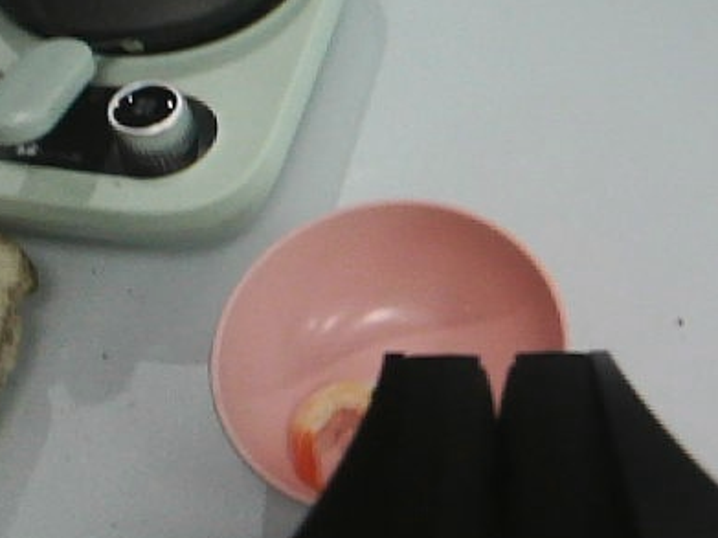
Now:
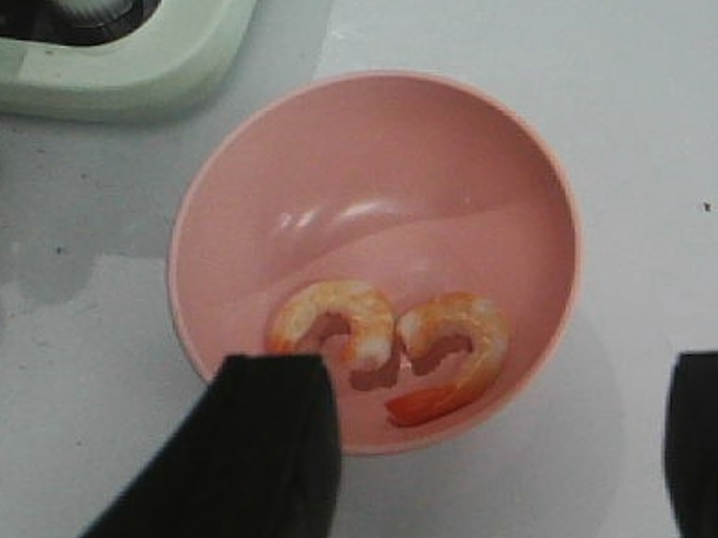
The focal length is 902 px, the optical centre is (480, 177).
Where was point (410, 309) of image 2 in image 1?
hidden
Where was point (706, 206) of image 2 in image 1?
[680, 322]
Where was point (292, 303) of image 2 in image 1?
[313, 400]
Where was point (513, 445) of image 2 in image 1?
hidden
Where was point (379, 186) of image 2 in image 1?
[389, 301]
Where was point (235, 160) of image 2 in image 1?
[270, 272]
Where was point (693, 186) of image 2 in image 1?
[670, 303]
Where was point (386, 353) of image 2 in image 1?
hidden
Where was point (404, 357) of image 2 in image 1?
hidden
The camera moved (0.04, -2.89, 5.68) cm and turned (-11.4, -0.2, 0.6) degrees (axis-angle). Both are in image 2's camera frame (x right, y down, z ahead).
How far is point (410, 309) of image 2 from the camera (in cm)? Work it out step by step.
Same point in image 1: hidden, so can't triangulate
Estimated depth ≈ 33.7 cm
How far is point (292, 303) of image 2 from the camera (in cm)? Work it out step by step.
Same point in image 1: (313, 400)
Lens distortion: small
With the camera's turn undone = (313, 400) rotated by (11.4, 0.2, -0.6) degrees = (322, 218)
Shift in y = 218 − 303 = -85 px
Pixels from centre = 218 − 177 = 41 px
Depth = (focal length × move down − pixels from centre × move ahead) / shift = (902 × (-2.89) − 41 × 5.68) / (-85) = (-2606.78 − 232.88) / (-85) = -2839.66 / (-85) = 33.4 cm
